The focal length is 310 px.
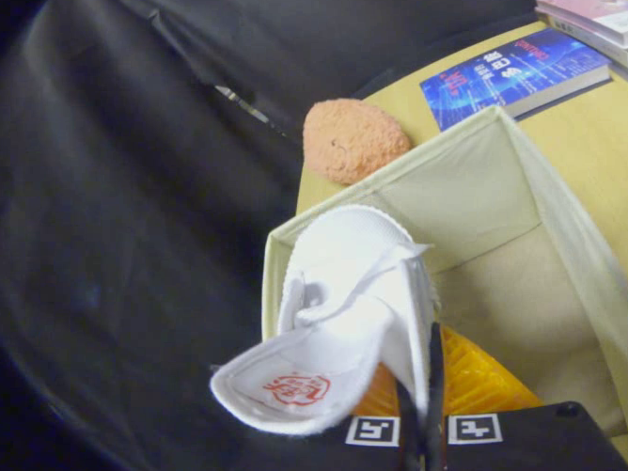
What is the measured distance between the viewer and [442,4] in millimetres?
444

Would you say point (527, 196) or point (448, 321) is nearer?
point (527, 196)

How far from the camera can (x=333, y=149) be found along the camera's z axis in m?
0.393

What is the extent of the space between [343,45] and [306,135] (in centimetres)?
34.0

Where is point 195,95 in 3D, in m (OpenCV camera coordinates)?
(-0.295, -0.332, 0.589)

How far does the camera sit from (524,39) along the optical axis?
30.8 cm

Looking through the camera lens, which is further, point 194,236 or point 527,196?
point 194,236

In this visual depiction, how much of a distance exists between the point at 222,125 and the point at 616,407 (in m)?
0.798

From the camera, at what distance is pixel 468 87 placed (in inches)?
13.36

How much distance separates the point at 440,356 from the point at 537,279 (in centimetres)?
16.7

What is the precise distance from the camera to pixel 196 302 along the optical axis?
0.464 meters

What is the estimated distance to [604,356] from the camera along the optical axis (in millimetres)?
137

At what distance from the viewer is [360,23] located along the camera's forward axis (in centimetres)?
52.0

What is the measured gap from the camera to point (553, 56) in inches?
10.01

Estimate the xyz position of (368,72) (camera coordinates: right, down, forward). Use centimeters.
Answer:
(9.7, -43.4, 62.5)

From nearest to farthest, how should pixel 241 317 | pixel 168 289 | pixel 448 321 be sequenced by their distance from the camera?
pixel 448 321, pixel 168 289, pixel 241 317

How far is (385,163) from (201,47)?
0.579m

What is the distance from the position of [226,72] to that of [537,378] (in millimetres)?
824

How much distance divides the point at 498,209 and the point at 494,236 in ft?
0.134

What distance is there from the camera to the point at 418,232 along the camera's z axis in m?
0.227

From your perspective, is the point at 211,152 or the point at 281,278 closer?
the point at 281,278

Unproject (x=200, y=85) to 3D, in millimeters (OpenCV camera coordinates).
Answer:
(-299, -375, 609)

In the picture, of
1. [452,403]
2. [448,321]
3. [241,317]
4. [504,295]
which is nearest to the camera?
[452,403]
